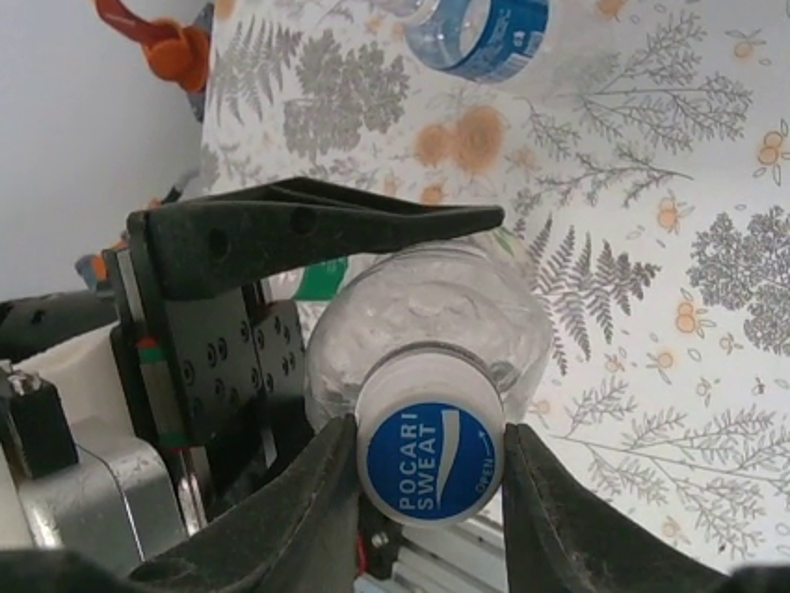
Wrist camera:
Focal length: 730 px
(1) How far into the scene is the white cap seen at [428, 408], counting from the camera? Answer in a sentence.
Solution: I'd say 5 in.
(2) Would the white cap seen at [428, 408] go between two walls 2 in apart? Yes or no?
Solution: yes
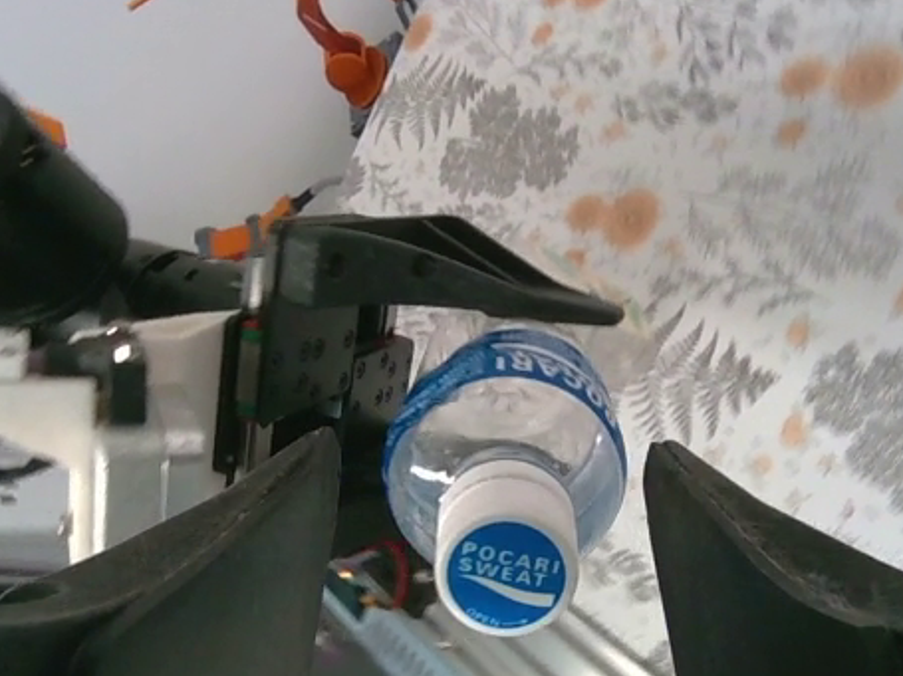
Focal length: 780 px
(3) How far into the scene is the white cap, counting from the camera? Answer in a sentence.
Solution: I'd say 6 in.
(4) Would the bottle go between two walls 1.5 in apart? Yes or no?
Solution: no
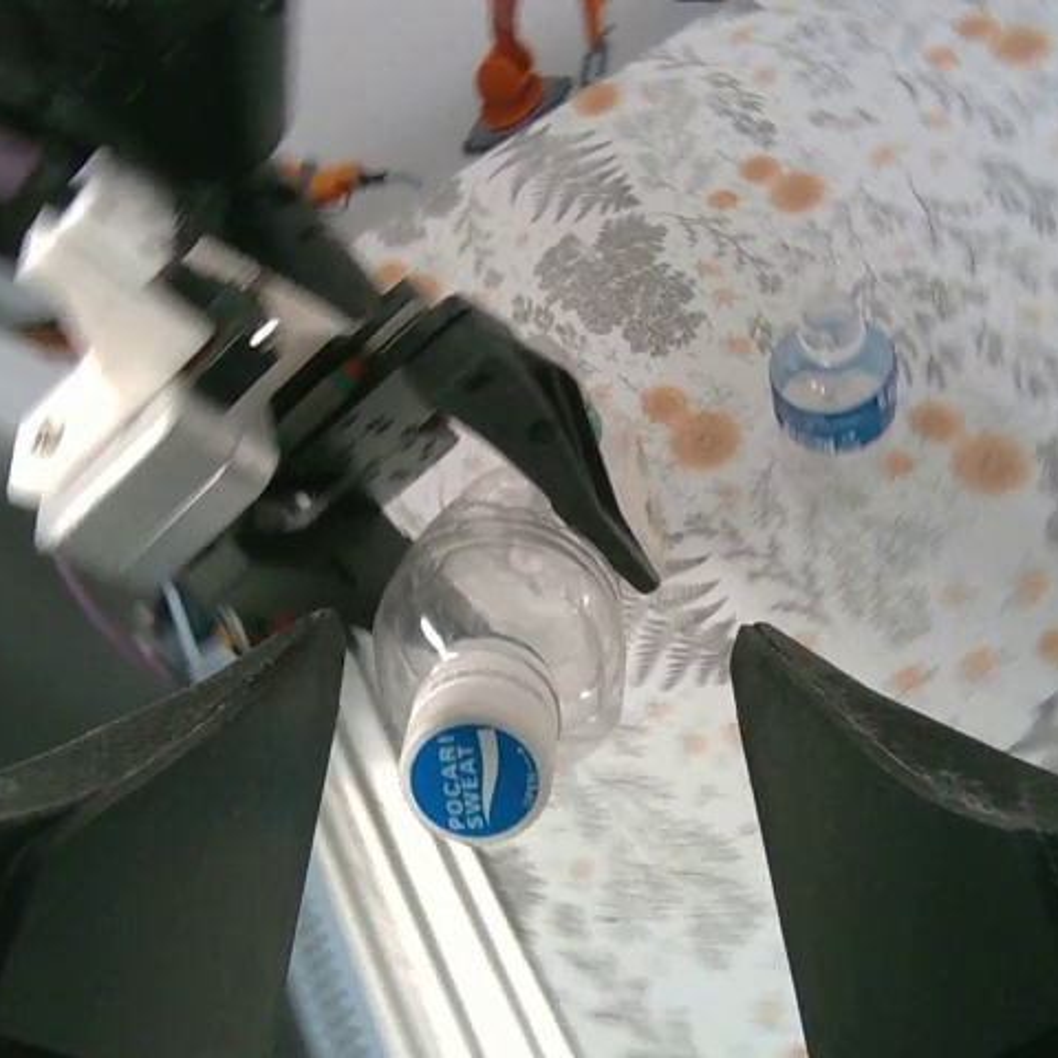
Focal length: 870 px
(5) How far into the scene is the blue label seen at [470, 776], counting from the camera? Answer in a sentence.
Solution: I'd say 6 in.
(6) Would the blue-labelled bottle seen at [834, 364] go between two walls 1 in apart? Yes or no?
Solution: no
